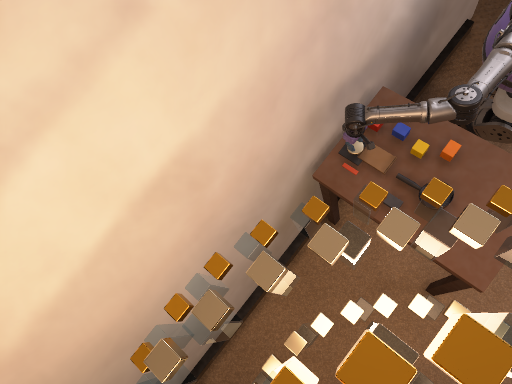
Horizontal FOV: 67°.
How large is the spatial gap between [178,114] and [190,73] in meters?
0.09

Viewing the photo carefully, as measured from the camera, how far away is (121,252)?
0.94 meters

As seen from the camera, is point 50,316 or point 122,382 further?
point 122,382

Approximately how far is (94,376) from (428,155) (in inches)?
56.44

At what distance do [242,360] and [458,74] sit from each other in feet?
7.18

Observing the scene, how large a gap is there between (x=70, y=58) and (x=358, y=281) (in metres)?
1.99

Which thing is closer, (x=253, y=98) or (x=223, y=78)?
(x=223, y=78)

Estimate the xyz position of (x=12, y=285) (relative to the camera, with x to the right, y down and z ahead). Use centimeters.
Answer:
(-45.2, 17.3, 71.7)

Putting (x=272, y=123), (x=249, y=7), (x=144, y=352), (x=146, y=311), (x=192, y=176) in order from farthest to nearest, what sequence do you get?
(x=146, y=311)
(x=272, y=123)
(x=192, y=176)
(x=249, y=7)
(x=144, y=352)

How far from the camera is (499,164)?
1.46 metres

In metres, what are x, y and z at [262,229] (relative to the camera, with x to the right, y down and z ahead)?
(0.012, 0.067, 0.690)

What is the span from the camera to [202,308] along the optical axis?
47.0cm

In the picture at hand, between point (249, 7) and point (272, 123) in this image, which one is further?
point (272, 123)

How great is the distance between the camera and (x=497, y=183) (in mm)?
1441

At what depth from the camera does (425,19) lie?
1.76m

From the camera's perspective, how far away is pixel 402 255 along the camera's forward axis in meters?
2.20

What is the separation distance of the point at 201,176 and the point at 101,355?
65.1 cm

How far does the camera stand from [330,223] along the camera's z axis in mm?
2344

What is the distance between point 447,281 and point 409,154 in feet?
1.89

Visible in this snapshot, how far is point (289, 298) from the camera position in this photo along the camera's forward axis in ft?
7.45

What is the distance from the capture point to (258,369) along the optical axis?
86.43 inches

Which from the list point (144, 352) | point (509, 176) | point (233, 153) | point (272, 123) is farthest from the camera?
point (509, 176)

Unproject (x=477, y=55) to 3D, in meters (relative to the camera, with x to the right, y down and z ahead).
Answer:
(1.398, -0.861, 2.440)
